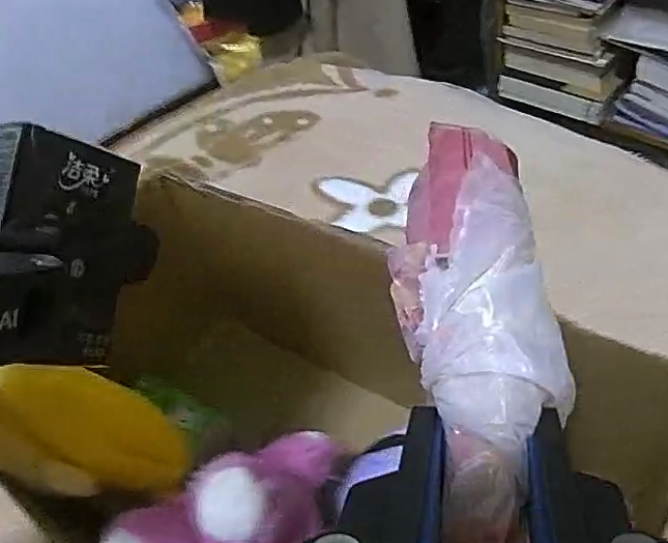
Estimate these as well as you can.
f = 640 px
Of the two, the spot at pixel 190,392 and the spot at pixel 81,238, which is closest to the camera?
spot at pixel 81,238
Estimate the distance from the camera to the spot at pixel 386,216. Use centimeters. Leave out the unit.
41.0
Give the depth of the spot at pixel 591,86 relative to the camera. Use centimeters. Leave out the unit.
99.2
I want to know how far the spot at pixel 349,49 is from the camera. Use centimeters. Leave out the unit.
117.0
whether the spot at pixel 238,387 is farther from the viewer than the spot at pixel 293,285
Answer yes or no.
Yes.
